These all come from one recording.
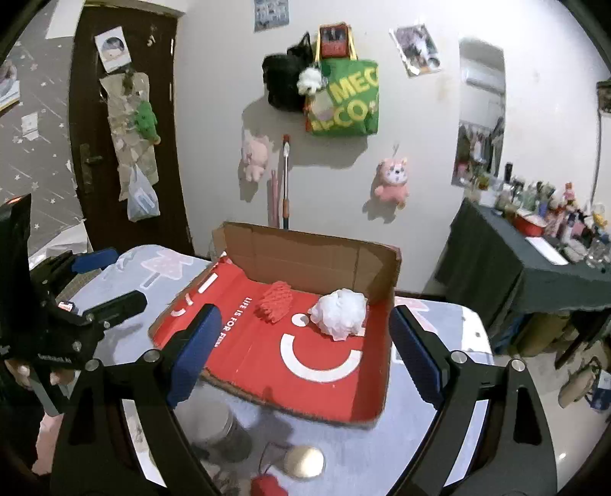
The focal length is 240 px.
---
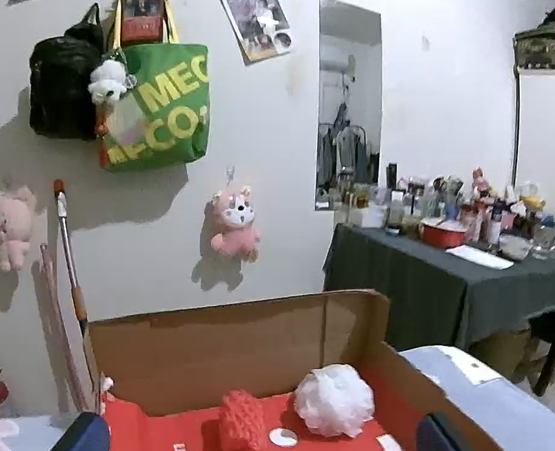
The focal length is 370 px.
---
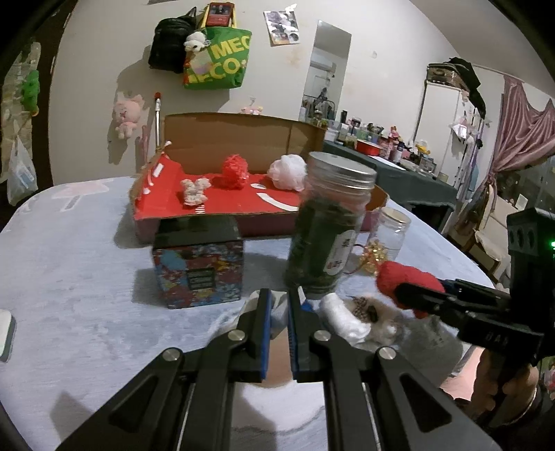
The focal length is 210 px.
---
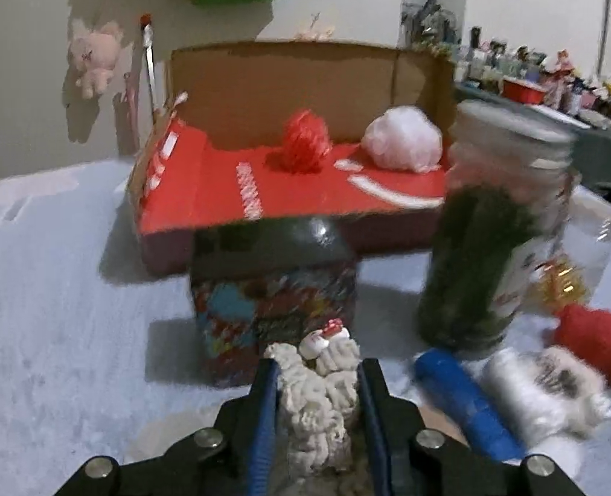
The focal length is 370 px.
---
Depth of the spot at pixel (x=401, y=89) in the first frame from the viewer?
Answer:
around 90.6 centimeters
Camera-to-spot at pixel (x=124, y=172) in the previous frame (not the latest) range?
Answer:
around 102.3 centimeters
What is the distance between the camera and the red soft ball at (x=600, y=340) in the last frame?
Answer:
around 15.9 centimeters
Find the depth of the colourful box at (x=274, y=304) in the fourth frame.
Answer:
around 14.6 centimeters
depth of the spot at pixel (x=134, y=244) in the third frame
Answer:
around 21.2 centimeters
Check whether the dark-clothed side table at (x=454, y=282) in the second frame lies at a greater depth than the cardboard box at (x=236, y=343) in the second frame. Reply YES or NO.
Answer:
YES
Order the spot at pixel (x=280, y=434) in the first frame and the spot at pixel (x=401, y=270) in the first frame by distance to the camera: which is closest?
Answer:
the spot at pixel (x=280, y=434) in the first frame
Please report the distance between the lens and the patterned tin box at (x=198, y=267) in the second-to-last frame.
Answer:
around 14.7 centimeters
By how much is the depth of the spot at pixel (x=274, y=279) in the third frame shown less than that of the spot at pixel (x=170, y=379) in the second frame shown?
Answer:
17.7 centimeters
